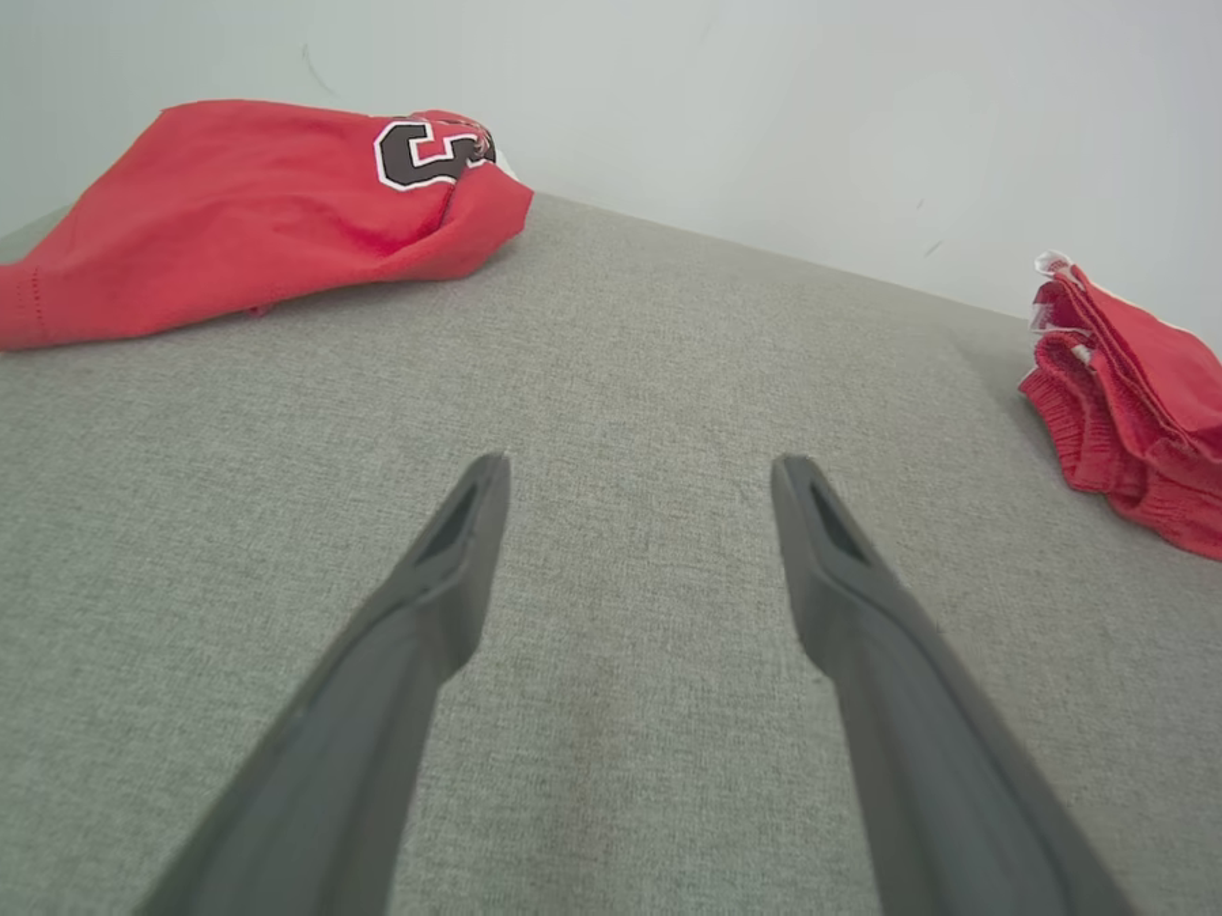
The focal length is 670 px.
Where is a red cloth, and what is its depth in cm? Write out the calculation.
Location: (267, 204)
Endpoints: (41, 242), (495, 159)
Apparent size = sqrt((495 - 41)^2 + (242 - 159)^2) = 462 px
True size: about 18.9 cm
Distance from the camera = focal length * true size / apparent size = 670 * 18.9 / 462 = 27.4 cm
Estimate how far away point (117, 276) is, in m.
0.23
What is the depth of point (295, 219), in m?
0.27
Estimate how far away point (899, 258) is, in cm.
61.7
